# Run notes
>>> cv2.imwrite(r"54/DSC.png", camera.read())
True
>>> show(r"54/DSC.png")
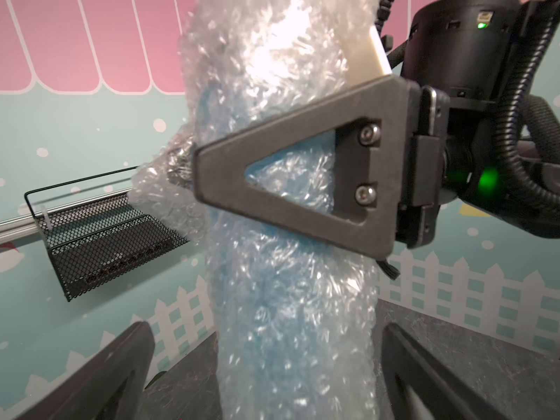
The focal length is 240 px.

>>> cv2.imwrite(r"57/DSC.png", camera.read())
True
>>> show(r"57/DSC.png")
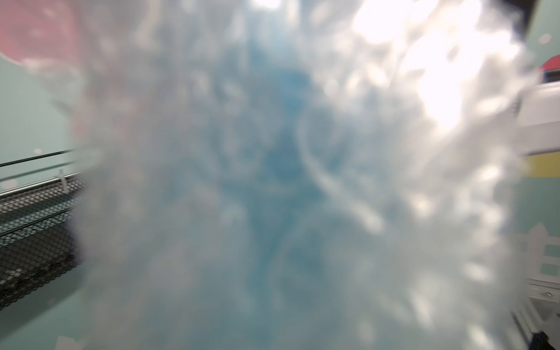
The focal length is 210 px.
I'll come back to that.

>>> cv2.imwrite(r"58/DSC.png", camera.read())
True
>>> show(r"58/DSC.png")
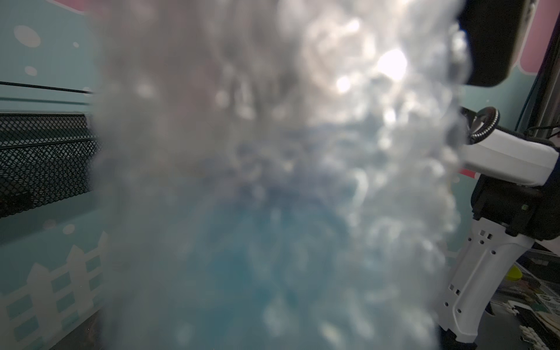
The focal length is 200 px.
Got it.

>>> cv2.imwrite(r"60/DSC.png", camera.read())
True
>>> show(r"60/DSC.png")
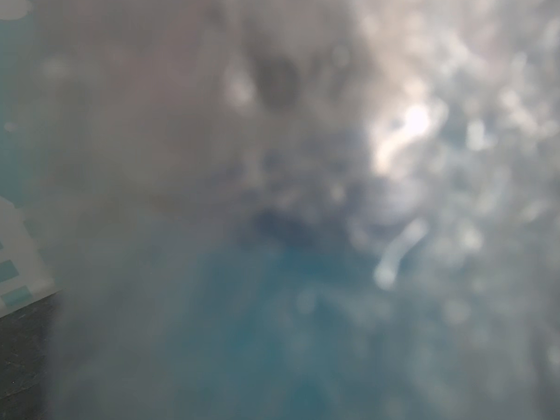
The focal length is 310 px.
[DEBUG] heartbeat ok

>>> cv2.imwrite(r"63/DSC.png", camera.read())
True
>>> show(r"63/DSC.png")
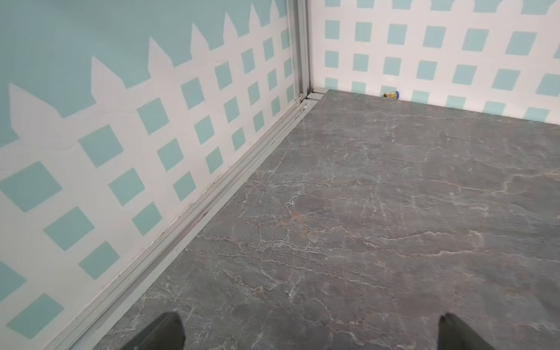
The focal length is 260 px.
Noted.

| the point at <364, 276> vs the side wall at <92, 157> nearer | the point at <364, 276> |
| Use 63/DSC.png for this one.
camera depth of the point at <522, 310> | 0.182 m |
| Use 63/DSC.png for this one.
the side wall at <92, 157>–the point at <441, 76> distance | 0.504 m |
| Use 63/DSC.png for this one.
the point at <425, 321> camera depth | 0.187 m |
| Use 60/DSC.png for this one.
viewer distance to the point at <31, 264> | 0.559 m |
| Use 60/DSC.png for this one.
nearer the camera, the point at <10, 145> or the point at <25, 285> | the point at <10, 145> |
